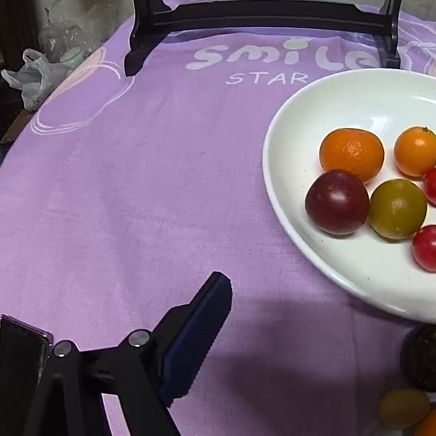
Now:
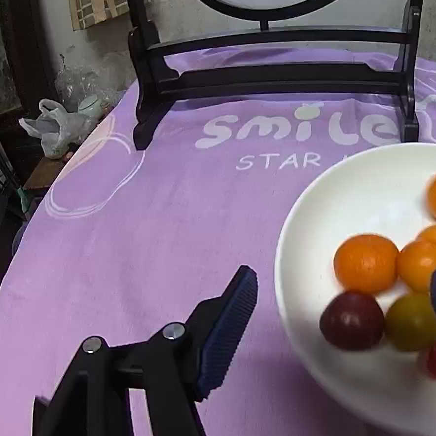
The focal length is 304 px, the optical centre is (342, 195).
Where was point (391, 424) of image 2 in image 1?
[380, 301]
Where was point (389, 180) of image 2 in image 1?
[371, 98]
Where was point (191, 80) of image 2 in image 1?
[186, 13]
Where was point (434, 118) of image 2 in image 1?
[414, 59]
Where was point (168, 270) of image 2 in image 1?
[153, 169]
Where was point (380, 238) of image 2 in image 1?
[365, 133]
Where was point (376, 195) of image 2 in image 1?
[359, 109]
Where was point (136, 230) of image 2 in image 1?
[123, 138]
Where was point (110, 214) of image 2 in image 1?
[97, 127]
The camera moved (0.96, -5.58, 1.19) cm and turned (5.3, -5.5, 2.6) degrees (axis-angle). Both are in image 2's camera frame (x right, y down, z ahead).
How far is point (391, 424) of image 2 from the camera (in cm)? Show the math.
Same point in image 1: (380, 301)
Lens distortion: too large to triangulate
Estimated depth ≈ 12.5 cm
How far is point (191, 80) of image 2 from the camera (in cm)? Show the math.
Same point in image 1: (186, 13)
Lens distortion: too large to triangulate
Estimated depth ≈ 34.7 cm
